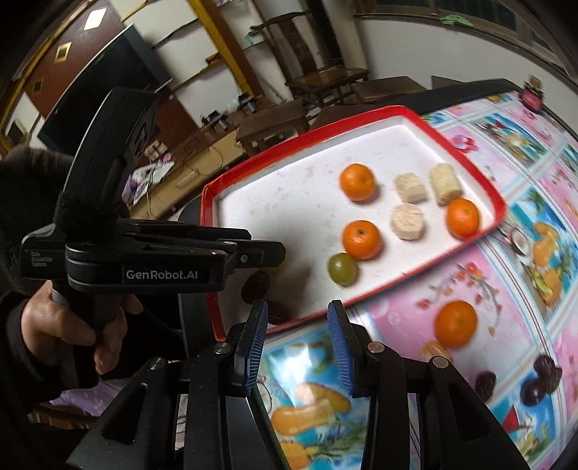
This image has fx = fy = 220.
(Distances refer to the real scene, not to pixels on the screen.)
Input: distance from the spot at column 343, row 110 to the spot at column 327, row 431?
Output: 40.7 in
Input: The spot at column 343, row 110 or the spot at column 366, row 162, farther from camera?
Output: the spot at column 343, row 110
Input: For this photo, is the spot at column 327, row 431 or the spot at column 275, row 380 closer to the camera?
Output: the spot at column 327, row 431
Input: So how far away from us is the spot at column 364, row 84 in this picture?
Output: 36.8 in
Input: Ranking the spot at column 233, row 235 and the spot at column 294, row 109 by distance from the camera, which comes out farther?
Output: the spot at column 294, row 109
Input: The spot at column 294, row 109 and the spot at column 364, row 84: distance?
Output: 17.1 in
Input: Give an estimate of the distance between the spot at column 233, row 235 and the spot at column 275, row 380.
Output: 5.2 in
